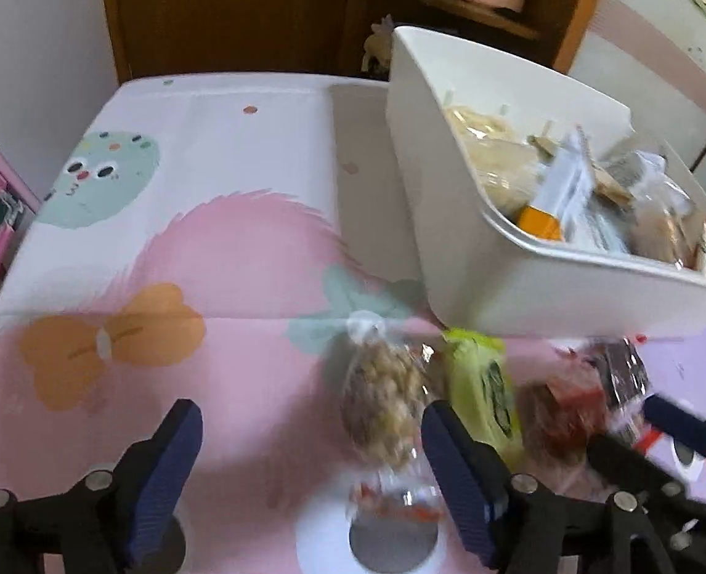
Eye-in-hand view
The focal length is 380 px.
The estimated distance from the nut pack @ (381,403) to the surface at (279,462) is 0.05 metres.
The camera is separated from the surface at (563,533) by 0.06 metres.
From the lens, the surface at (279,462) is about 0.15 metres away.
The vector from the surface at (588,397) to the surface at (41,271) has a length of 0.32 metres.
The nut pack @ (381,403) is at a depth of 0.15 metres.
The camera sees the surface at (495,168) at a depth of 0.21 metres.
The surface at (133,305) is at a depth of 0.18 metres.
